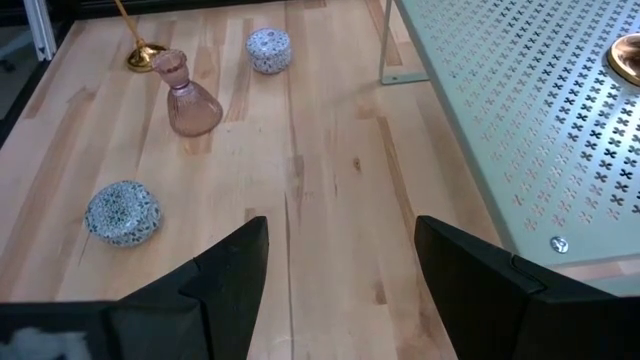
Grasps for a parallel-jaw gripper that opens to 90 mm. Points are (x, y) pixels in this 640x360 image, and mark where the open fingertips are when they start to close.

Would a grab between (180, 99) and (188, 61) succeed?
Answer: Yes

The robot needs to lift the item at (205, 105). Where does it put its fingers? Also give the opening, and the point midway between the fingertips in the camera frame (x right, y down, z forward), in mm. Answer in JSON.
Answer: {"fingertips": [[148, 90], [207, 79]], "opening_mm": 68, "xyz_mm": [-161, -109, 371]}

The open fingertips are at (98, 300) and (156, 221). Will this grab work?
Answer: No

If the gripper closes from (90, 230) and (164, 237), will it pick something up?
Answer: Yes

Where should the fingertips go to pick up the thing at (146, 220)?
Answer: [[99, 252], [163, 192]]

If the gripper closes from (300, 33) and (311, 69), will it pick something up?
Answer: No

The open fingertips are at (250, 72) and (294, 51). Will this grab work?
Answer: Yes

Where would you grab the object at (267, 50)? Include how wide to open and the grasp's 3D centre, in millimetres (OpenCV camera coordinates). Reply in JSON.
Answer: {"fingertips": [[243, 63], [298, 54]], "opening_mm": 81, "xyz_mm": [-70, -175, 468]}

